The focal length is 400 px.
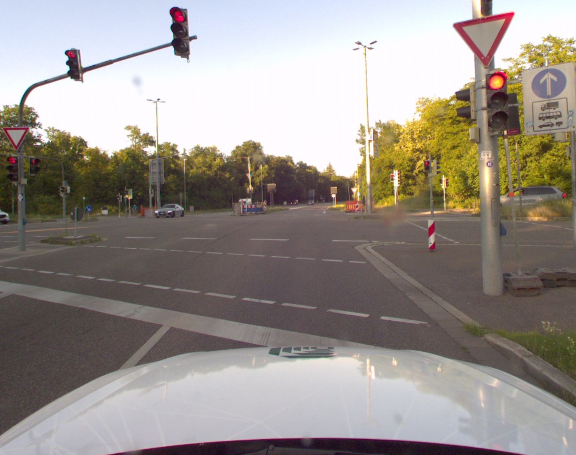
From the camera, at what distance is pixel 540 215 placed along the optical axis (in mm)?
17555

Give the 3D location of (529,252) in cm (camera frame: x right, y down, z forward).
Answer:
(557, 56, 920)

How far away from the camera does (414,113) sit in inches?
2660

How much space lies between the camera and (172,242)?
47.2 feet

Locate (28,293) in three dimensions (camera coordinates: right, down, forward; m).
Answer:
(-4.36, 1.07, 6.93)

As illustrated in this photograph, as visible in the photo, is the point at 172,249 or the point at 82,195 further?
the point at 82,195

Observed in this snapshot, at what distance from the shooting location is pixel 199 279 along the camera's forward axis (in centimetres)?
759

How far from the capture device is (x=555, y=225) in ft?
48.7

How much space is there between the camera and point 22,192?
212 feet

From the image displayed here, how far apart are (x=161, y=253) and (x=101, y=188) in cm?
6251

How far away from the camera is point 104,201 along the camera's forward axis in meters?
66.8

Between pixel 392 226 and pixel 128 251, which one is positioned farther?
pixel 392 226

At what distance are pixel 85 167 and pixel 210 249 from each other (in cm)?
6487

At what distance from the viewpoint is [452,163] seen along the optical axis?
48.9 metres

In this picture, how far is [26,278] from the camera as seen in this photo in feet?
27.1

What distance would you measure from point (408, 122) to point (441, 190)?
2073 centimetres

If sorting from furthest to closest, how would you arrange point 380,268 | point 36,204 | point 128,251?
point 36,204, point 128,251, point 380,268

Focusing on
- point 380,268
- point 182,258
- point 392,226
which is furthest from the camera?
point 392,226

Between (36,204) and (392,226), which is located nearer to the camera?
(392,226)

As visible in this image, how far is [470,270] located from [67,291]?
7.22 meters

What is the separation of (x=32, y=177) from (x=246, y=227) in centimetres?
6275

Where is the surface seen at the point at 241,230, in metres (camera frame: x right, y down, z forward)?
(-2.16, 0.10, 18.61)

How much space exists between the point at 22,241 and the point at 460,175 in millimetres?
39119
